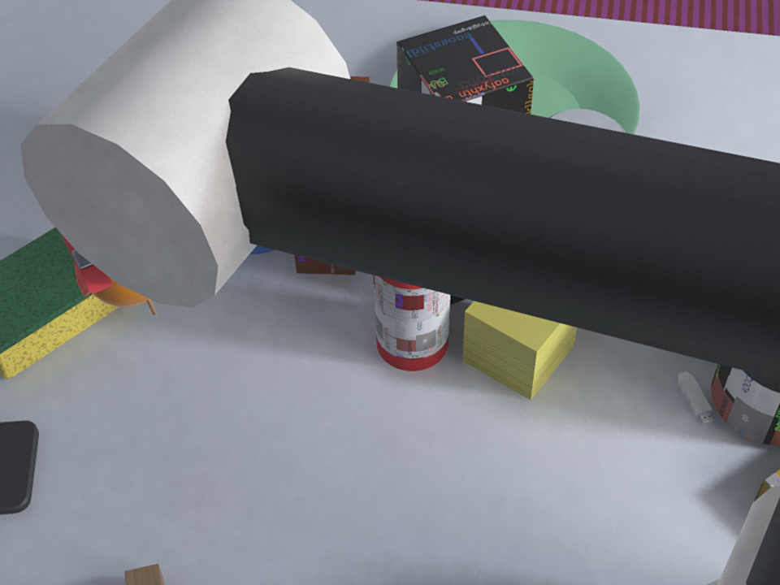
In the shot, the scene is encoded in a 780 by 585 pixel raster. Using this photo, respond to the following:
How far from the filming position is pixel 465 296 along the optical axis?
0.488 meters

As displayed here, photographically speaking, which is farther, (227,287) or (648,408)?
(227,287)

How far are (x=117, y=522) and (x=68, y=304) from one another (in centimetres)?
16.9

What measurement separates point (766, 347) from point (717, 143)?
61.7 centimetres

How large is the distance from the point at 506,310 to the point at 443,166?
1.236ft

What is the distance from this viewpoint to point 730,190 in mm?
434

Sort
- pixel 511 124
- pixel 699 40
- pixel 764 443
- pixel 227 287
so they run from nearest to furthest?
pixel 511 124 < pixel 764 443 < pixel 227 287 < pixel 699 40

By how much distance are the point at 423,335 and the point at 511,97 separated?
17.9 cm

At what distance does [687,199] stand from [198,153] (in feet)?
0.636

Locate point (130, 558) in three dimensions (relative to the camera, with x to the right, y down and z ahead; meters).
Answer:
(-0.169, 0.173, 0.785)

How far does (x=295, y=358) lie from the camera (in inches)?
34.75

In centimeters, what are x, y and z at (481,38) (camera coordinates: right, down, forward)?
(6.0, -16.6, 78.8)

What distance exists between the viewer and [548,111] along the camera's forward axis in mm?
1036

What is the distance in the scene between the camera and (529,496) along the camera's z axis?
0.808 m

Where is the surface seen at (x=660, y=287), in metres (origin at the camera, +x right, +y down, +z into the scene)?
(0.098, -0.002, 0.436)

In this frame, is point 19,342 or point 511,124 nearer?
point 511,124

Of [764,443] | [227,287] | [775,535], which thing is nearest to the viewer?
[775,535]

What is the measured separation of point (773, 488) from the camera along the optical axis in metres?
0.662

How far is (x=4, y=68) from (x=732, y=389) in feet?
2.290

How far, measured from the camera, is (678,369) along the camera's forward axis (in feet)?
2.855

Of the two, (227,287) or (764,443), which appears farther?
(227,287)

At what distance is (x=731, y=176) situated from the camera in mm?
438

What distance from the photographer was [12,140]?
40.66 inches
